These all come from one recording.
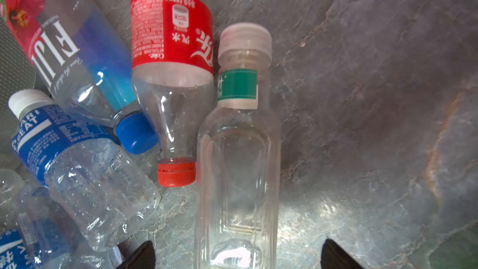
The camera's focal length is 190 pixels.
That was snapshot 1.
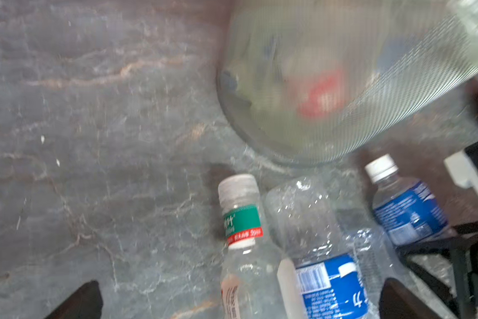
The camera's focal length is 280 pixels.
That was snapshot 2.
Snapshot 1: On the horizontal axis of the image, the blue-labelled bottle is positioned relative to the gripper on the left.
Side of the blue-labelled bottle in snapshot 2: right.
